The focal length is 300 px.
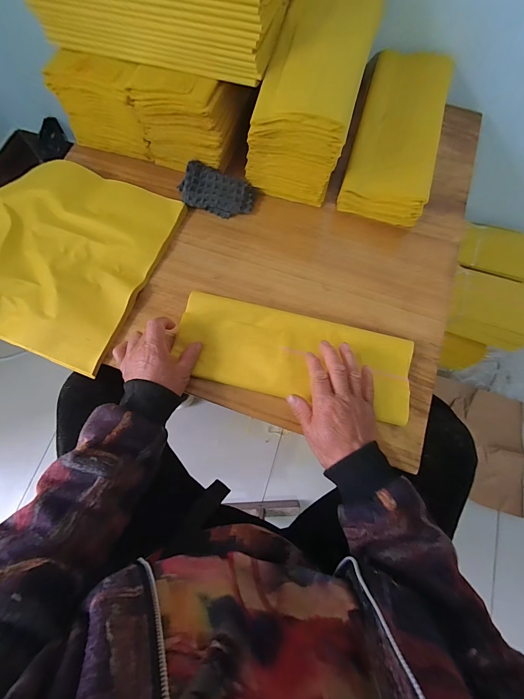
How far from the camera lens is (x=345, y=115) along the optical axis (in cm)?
36.8

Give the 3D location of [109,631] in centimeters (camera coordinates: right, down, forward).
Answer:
(-8.8, 16.3, 17.5)

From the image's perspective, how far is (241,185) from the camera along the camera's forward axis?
47.5 centimetres

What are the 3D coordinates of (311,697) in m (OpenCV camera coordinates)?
(0.031, 0.216, 0.187)

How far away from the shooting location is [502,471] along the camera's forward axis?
810 mm

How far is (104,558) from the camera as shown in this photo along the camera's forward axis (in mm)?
280

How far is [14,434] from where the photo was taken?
115.4cm

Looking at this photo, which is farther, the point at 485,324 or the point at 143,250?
the point at 485,324

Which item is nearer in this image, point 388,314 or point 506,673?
point 506,673

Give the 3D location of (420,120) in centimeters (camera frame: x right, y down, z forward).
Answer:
(23.7, -34.0, 44.9)

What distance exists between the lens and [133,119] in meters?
0.445

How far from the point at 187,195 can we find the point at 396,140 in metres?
0.326

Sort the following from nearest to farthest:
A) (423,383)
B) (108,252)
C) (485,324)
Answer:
(423,383) → (108,252) → (485,324)

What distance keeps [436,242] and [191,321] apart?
398 mm

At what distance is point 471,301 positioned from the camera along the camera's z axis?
0.683 metres

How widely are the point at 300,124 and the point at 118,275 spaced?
0.314 m

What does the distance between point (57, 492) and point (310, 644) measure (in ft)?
0.806

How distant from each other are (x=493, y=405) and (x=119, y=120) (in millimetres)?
1046

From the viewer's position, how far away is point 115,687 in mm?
148

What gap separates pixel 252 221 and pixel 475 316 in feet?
1.842

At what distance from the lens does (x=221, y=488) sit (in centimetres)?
49.7

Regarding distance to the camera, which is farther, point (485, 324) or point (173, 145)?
point (485, 324)

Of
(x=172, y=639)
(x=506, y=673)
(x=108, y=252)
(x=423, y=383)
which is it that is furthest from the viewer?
(x=108, y=252)
